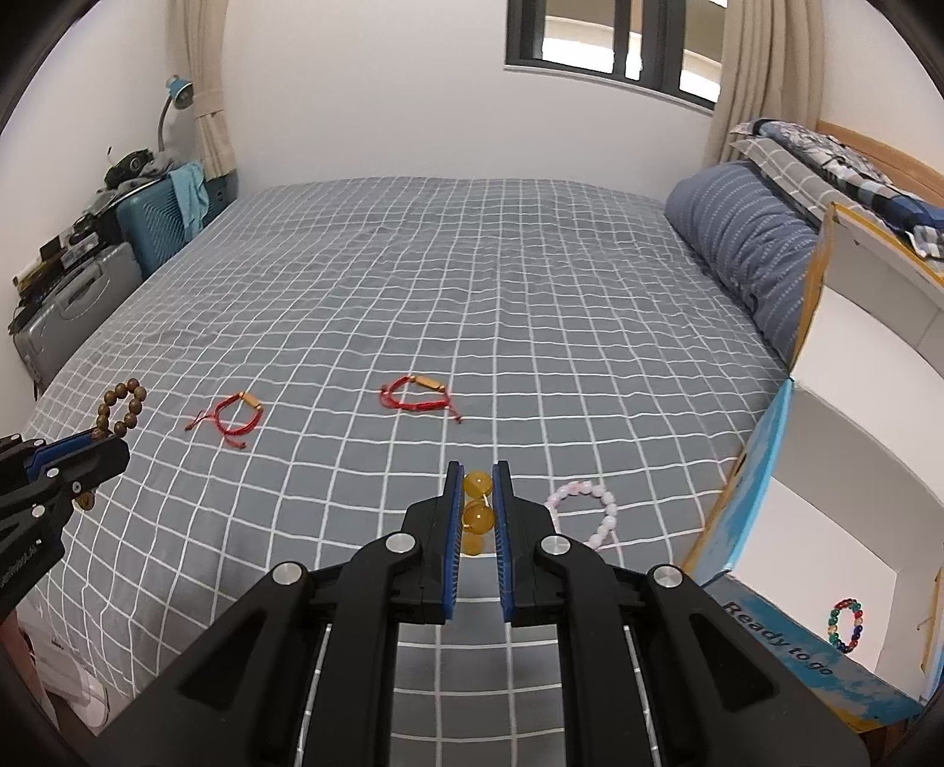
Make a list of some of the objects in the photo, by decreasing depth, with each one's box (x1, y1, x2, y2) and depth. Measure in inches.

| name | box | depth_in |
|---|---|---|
| blue-grey pillow | [666, 161, 818, 363] | 20.5 |
| red string bracelet | [379, 375, 461, 423] | 15.0 |

